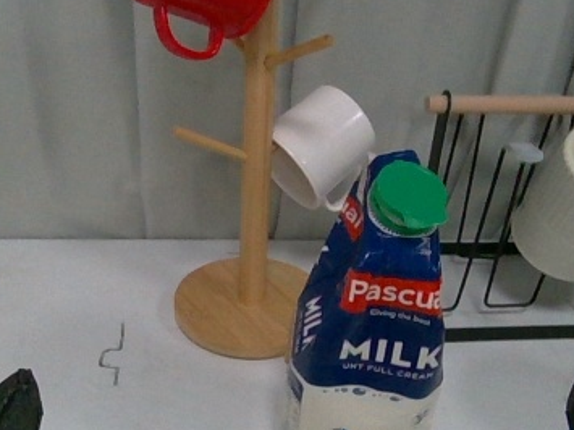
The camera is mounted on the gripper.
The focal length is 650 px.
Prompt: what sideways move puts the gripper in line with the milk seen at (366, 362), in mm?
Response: I'd say 52 millimeters right.

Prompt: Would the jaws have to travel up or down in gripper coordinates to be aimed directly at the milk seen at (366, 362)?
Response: The gripper should go down.

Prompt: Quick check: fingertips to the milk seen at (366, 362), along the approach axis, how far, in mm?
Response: 149 millimeters.

